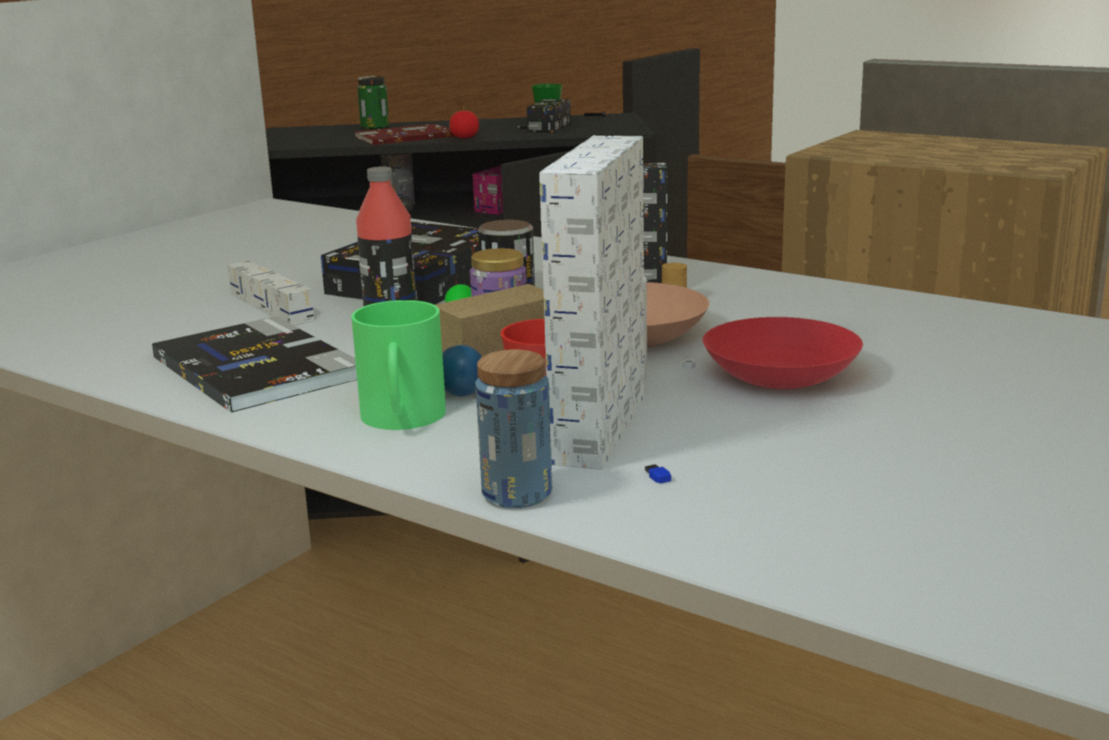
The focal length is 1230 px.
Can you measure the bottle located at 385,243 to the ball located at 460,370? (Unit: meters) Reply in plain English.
Looks like 0.29 meters.
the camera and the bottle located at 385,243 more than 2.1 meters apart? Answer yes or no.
No
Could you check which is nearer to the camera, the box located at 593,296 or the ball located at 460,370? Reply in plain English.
Closer: the box
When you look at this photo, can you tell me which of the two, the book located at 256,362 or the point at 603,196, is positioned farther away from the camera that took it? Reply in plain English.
The book located at 256,362 lies farther out.
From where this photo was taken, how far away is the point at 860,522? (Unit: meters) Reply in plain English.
Close to 1.05 meters.
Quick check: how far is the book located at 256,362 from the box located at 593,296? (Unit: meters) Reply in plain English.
Best guess: 0.50 meters.
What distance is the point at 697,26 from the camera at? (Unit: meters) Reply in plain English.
I'd say 5.56 meters.
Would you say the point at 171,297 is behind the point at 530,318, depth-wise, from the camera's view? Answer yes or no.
Yes
